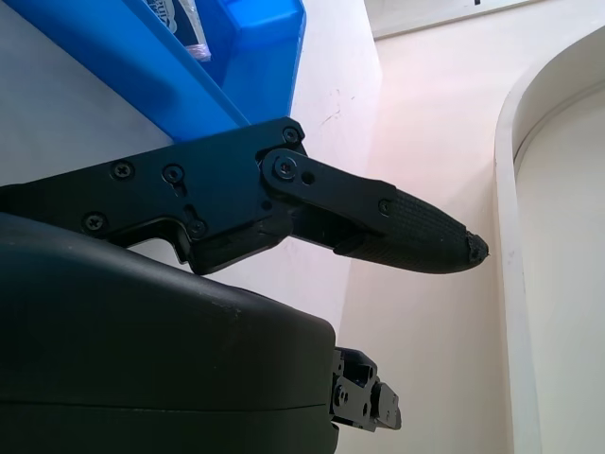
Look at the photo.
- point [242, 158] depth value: 3.3 in
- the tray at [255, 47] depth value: 13.1 in
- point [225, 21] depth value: 12.9 in
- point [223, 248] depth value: 3.3 in
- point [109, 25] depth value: 7.3 in
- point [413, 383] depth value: 19.8 in
